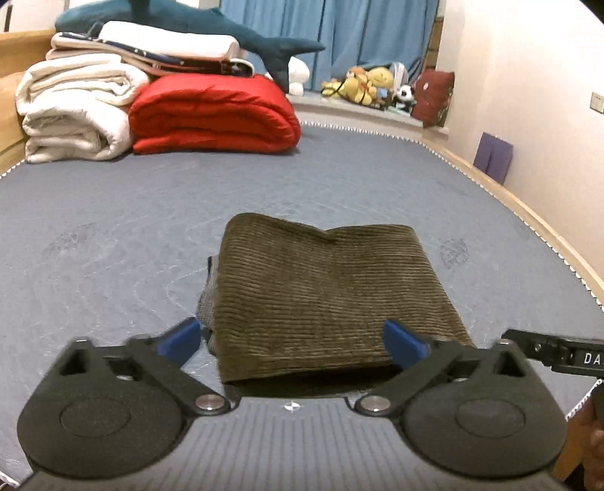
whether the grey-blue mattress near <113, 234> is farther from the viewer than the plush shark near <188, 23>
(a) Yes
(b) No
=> (b)
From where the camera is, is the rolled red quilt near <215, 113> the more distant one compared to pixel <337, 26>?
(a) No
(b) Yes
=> (a)
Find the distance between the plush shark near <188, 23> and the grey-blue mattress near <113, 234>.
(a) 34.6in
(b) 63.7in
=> (a)
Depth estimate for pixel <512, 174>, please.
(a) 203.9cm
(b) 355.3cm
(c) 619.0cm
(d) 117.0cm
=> (d)
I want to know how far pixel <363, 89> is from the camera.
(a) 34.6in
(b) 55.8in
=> (b)
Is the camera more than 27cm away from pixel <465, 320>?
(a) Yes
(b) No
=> (a)
